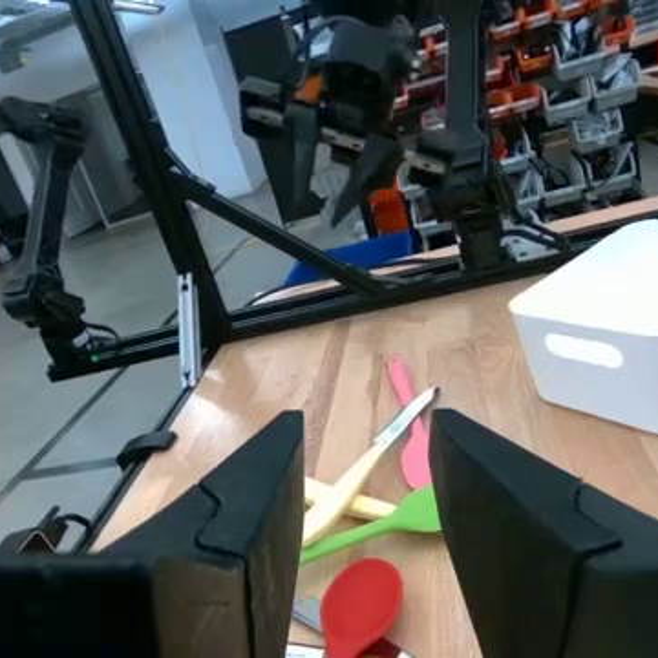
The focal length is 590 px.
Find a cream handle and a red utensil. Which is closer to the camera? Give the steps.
Cream handle: at (324, 514), depth ≈ 39.0 cm
Red utensil: at (364, 594), depth ≈ 33.2 cm
Compare the depths: 33.2 < 39.0
Closer to the camera: red utensil
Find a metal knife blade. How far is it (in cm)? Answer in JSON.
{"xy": [381, 439], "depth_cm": 47.4}
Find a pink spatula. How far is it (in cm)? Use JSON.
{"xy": [412, 457], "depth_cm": 45.1}
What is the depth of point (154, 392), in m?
2.895
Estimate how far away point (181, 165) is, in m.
0.718
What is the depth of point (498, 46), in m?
2.041
